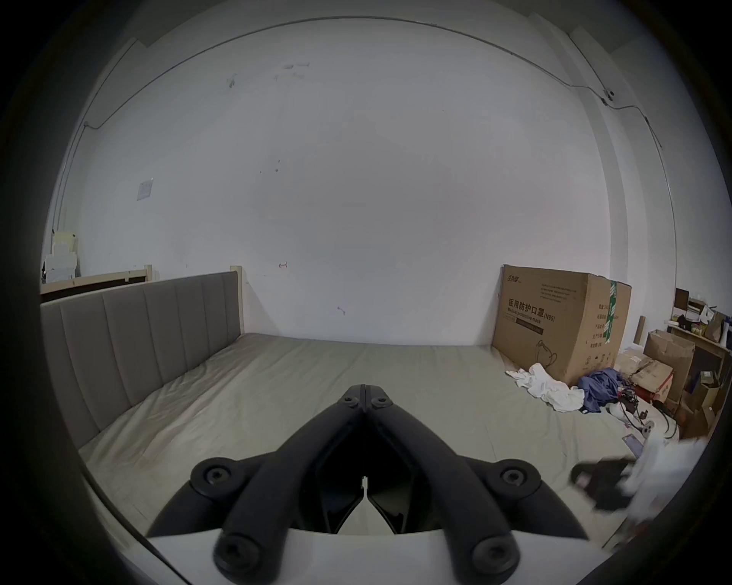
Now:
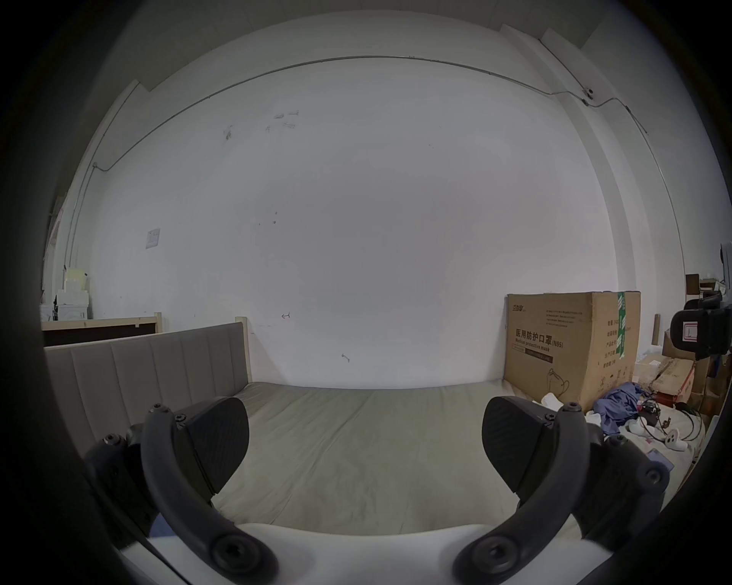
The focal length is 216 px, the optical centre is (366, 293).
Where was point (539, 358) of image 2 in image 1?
[529, 328]
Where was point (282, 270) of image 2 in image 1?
[281, 218]
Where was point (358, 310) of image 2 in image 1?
[357, 263]
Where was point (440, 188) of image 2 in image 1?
[449, 152]
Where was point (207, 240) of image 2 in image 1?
[204, 187]
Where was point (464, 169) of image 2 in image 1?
[475, 138]
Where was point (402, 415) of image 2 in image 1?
[396, 369]
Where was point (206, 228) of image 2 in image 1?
[203, 176]
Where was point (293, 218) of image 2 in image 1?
[296, 167]
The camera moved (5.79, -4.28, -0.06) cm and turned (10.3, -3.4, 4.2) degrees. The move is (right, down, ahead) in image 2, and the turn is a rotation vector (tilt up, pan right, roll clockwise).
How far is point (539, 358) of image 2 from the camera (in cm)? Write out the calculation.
Same point in image 1: (529, 328)
Lens distortion: too large to triangulate
Depth by eye ≈ 76.1 cm
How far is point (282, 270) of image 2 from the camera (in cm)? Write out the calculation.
Same point in image 1: (281, 218)
Lens distortion: too large to triangulate
Depth by eye ≈ 115.1 cm
